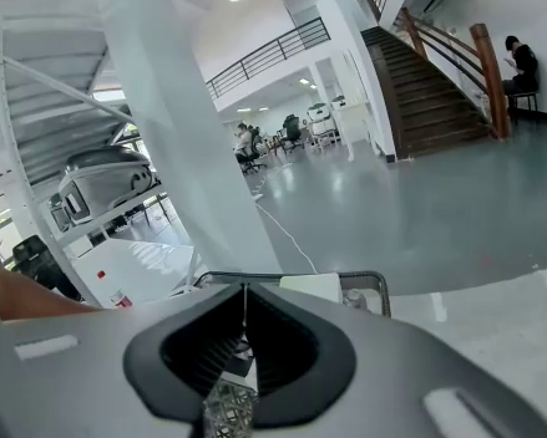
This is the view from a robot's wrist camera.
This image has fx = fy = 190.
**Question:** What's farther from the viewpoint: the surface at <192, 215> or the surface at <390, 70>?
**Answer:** The surface at <390, 70>

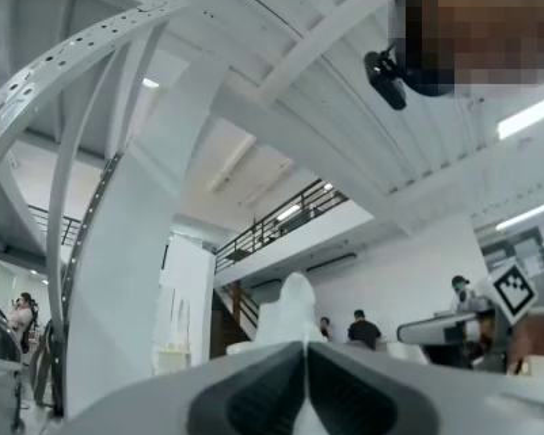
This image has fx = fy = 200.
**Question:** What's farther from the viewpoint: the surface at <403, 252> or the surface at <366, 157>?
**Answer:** The surface at <403, 252>

